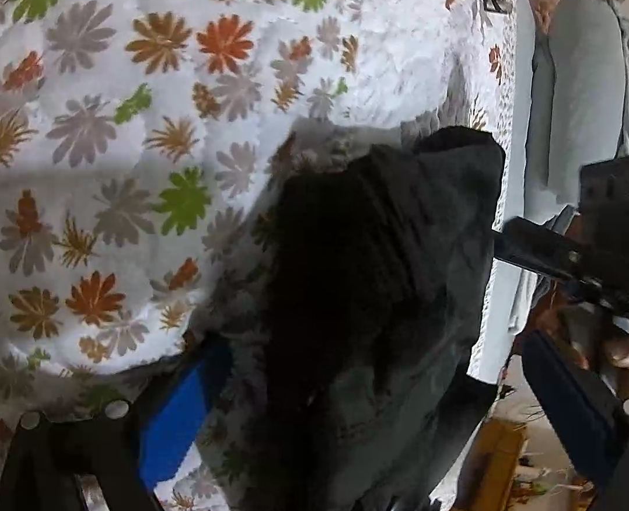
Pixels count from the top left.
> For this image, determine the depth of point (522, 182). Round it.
about 96 cm
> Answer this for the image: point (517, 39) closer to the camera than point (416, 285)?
no
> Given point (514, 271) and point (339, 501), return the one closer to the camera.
point (339, 501)
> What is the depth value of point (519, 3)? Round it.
about 54 cm
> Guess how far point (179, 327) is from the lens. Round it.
about 8 cm
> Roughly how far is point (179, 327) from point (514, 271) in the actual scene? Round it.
about 129 cm
